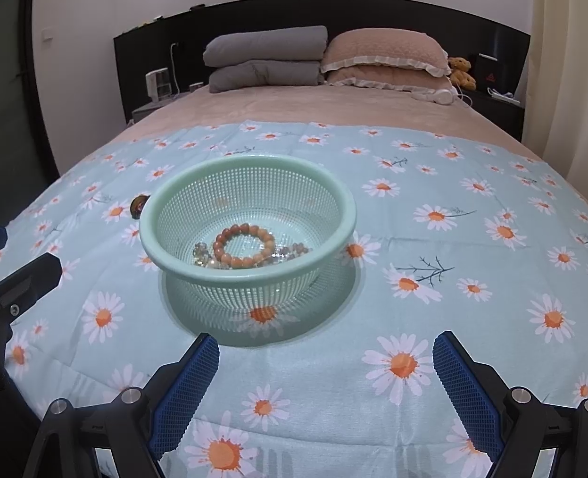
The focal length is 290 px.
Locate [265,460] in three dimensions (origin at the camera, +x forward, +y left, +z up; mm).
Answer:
(162, 25, -156)

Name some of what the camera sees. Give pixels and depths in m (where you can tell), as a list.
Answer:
- basket (248,272): 0.200 m
- brooch (137,205)

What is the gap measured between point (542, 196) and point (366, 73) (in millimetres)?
1181

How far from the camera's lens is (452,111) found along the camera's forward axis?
95.9cm

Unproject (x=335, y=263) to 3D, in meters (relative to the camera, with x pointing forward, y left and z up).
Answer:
(0.311, -0.044, -0.026)

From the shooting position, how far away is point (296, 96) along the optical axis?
1.089 m

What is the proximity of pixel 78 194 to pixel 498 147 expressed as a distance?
1061 mm

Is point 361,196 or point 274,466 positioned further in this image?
point 361,196

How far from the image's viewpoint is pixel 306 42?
121.5 centimetres

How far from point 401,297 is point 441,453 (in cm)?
15.3

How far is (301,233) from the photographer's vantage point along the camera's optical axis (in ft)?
1.163

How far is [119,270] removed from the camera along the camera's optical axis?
0.313 m

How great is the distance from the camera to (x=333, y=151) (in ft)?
1.805

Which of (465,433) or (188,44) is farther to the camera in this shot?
(188,44)

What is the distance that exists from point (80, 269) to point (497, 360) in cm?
49.4

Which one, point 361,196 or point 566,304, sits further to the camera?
point 361,196

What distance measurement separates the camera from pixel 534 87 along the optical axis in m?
1.021

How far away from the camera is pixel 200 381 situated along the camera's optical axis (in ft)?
0.302
